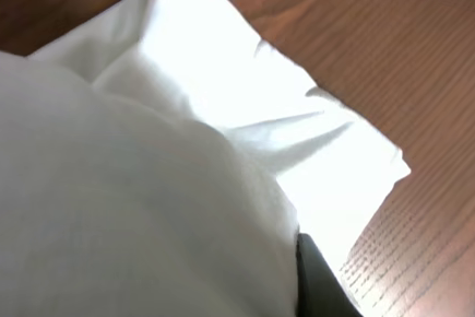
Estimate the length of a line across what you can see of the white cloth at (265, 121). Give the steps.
Physical size ≈ 17.1 cm
Opposite edges: (109, 9), (380, 204)
Size in the image = √((380 - 109)² + (204 - 9)²) = 334 px
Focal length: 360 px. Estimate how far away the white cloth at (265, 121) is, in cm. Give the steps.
Depth = focal length · physical size / size in the image = 360 · 17.1 / 334 = 18.4 cm
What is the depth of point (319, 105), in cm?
19.1
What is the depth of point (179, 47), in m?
0.171
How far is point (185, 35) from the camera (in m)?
0.171
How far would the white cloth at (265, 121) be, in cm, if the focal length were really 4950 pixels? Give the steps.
Depth = focal length · physical size / size in the image = 4950 · 17.1 / 334 = 253.4 cm
